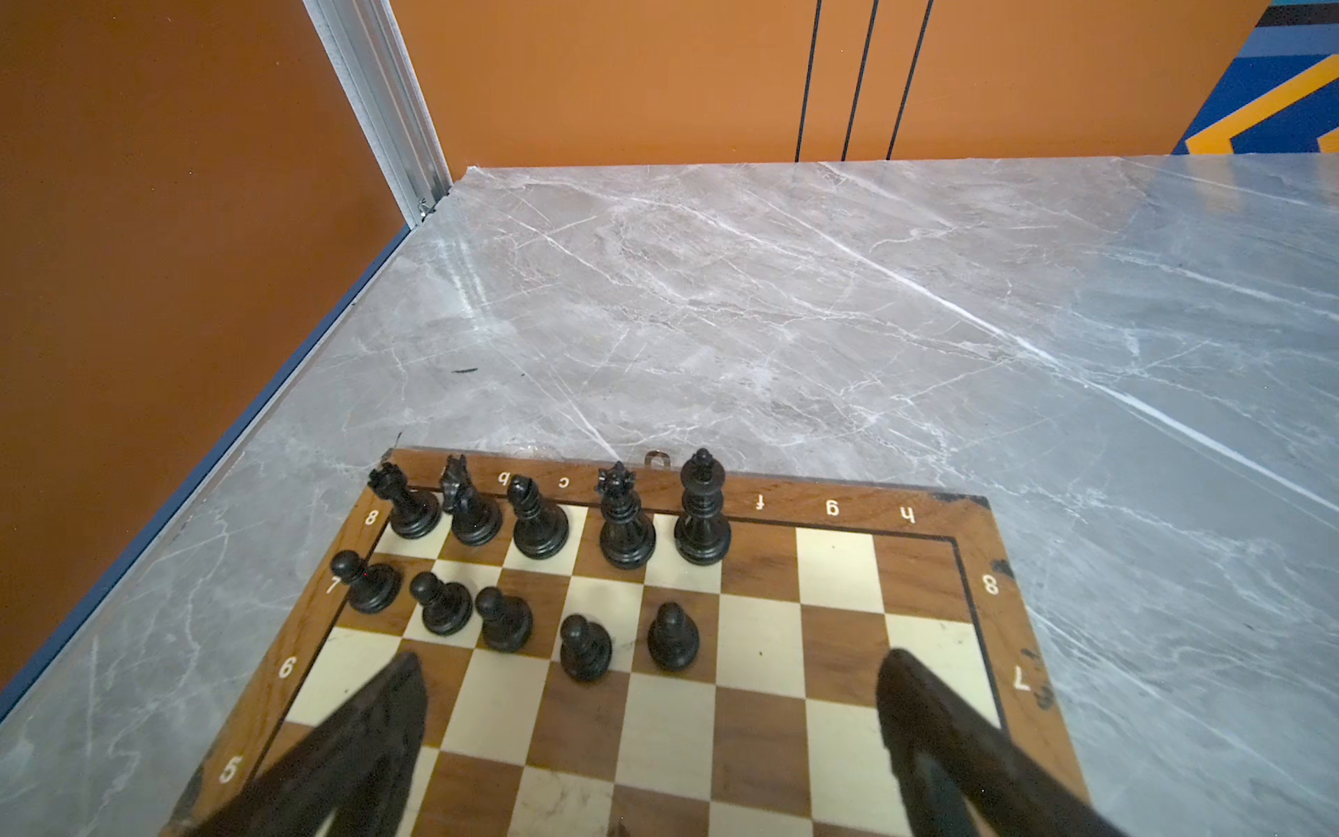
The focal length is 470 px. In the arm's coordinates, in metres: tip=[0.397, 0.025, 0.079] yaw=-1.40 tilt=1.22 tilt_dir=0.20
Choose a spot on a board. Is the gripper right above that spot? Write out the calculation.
Board: pixel (741, 745)
Going straight down, the gripper lands at: (661, 743)
Offset right in the image ≈ 0.023 m
Offset up in the image ≈ -0.001 m
Image right, in the arm's axes = (cos(yaw), sin(yaw)) = (cos(-1.40), sin(-1.40)) = (0.170, -0.985)
Image up, in the arm's axes = (-sin(yaw), cos(yaw)) = (0.985, 0.170)
Move = offset right × image right + offset up × image up = 0.023 × (0.170, -0.985) + (-0.001) × (0.985, 0.170) = (0.003, -0.023) m
Goal = tip + move = (0.397, 0.025) + (0.003, -0.023) = (0.400, 0.002) m
Distance to move = √(0.003² + (-0.023)²) = 0.023 m
Lined up (within 0.02 m)? 0.023 ≥ 0.02, so no
